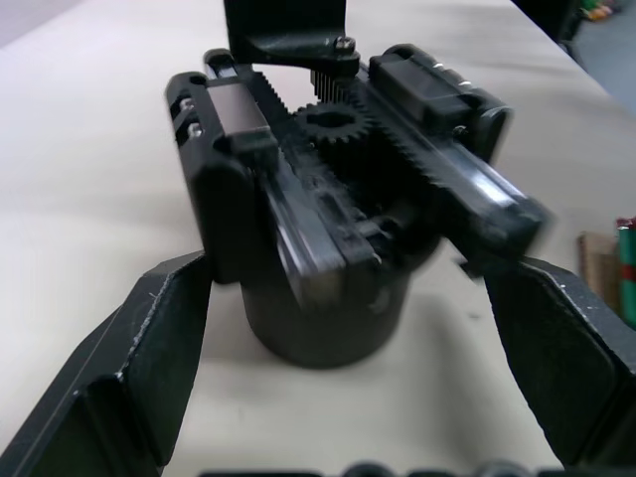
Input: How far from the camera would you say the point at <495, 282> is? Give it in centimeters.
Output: About 9.1 cm
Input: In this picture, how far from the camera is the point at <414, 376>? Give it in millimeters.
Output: About 104 mm
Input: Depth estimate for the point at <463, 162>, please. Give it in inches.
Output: About 2.9 in
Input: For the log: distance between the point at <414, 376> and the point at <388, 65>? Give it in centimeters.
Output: About 8.0 cm
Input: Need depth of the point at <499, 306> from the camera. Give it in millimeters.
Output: About 90 mm
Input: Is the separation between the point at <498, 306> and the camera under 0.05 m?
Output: No
